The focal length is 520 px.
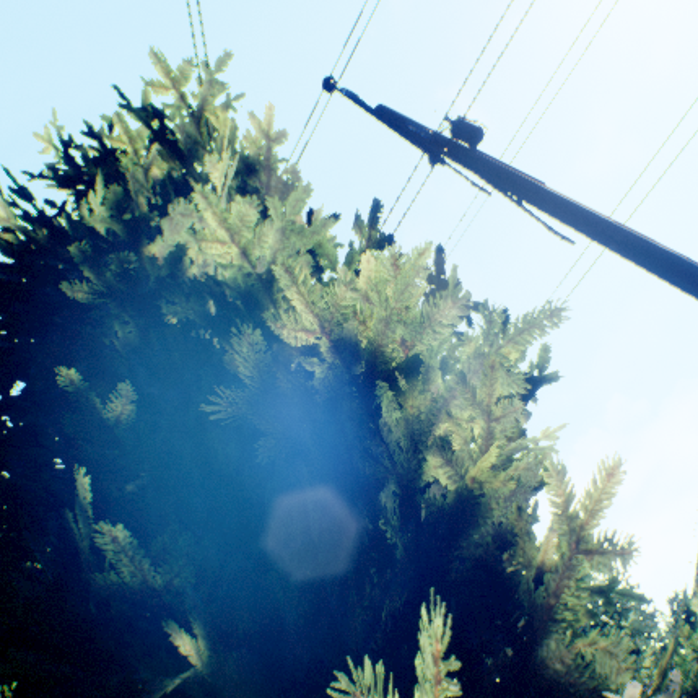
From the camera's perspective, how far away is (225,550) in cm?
240

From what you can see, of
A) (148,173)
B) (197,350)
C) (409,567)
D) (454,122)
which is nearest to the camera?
(409,567)

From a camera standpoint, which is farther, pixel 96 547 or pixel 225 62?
pixel 225 62

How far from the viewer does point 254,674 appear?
1201 mm

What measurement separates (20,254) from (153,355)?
1.64 meters

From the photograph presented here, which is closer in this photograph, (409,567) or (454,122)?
(409,567)

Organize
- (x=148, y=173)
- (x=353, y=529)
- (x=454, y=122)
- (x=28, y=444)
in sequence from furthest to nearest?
(x=454, y=122) > (x=148, y=173) > (x=28, y=444) > (x=353, y=529)

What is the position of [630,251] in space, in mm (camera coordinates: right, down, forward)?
(2171, -745, 3918)

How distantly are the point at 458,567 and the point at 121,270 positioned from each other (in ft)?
6.37

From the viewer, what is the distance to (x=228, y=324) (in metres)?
2.24

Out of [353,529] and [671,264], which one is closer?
[353,529]

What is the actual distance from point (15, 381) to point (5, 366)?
15cm

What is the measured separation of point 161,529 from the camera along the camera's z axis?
187 centimetres

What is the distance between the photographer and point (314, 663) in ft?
4.81

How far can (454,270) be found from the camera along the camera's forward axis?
3389 mm

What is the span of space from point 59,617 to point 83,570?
14cm

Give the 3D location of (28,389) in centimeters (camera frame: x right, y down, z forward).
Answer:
(-248, 33, 426)

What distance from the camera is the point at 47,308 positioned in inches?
144

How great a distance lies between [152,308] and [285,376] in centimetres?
70

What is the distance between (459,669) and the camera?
1.72 metres

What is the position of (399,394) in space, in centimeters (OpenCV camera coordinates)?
(18, 16, 182)

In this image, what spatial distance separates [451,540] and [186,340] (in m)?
1.59

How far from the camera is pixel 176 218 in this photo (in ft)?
11.0
